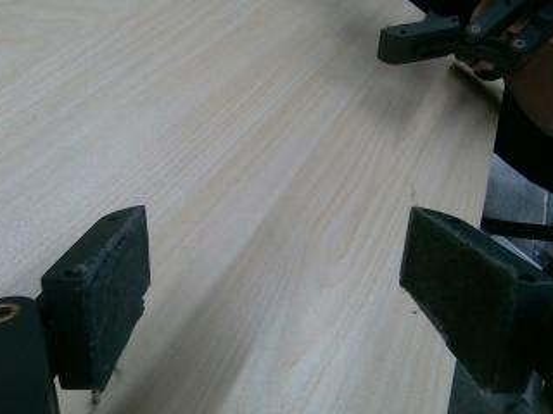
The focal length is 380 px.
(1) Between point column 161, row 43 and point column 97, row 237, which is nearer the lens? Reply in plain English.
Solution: point column 97, row 237
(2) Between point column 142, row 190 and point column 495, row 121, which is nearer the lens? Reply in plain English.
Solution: point column 142, row 190
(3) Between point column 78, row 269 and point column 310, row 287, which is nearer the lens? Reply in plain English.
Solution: point column 78, row 269
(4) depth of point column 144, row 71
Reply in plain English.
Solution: The depth is 178 millimetres.
